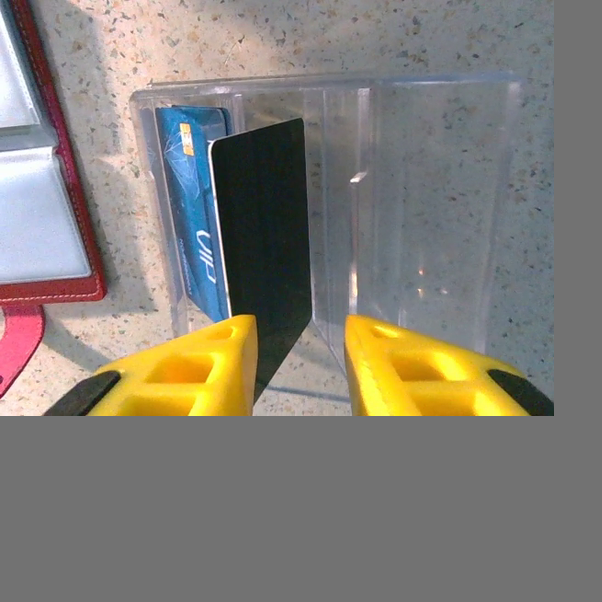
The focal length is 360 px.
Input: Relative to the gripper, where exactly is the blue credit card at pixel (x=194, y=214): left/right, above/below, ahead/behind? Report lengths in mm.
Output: left by 38, up by 9 and forward by 47
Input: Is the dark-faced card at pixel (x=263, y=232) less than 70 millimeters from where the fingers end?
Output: yes
